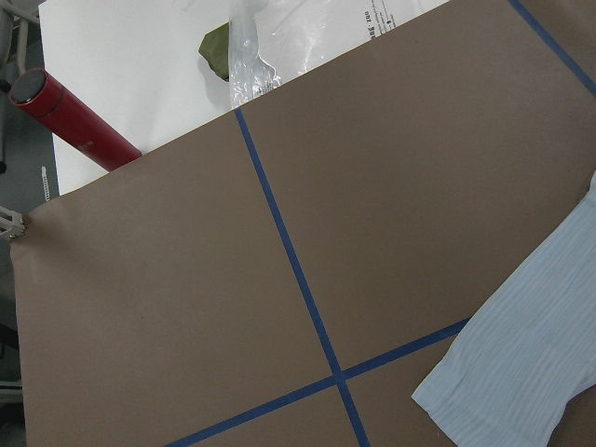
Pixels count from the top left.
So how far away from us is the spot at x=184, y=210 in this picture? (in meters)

It's roughly 0.596 m from the lens.

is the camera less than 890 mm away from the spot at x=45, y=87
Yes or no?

yes

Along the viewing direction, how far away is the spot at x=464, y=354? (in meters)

0.438 m, roughly.

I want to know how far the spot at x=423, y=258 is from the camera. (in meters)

Somewhere near 0.485 m.

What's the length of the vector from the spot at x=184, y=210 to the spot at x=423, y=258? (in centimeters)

32.1 cm or so.

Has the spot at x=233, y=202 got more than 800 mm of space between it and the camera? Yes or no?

no

